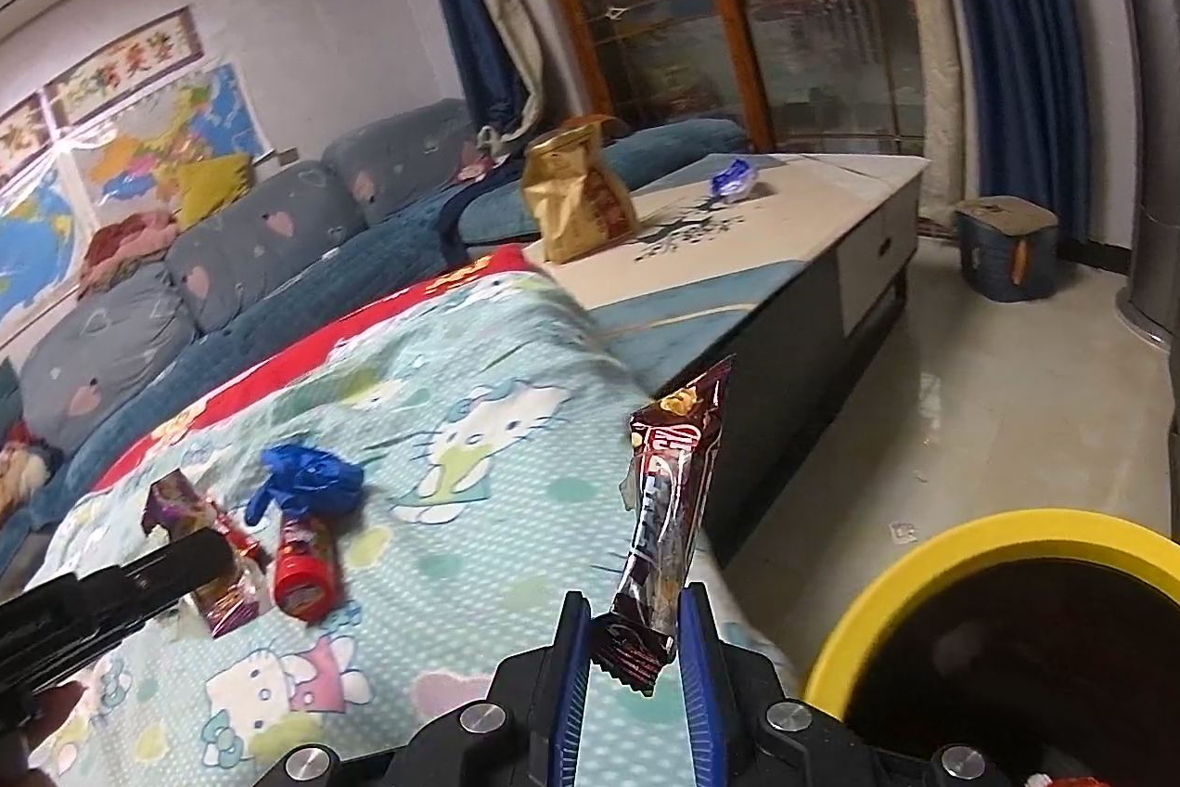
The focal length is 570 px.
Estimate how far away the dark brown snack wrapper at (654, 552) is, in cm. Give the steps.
Real size ≈ 7.2 cm
Opposite edges: (630, 688), (684, 385)
Size in the image = sqrt((684 - 630)^2 + (688 - 385)^2) = 308 px
Depth = focal length * real size / size in the image = 570 * 7.2 / 308 = 13.3 cm
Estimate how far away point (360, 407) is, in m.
0.412
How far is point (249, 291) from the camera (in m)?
2.054
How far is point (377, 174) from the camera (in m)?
2.380
